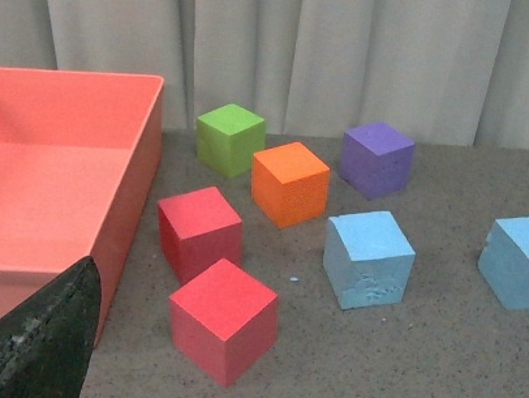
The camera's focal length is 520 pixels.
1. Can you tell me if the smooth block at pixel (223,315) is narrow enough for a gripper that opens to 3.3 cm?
No
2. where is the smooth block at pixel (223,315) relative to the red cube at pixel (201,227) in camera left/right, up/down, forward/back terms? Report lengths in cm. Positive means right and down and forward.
[2.6, 5.6, -8.0]
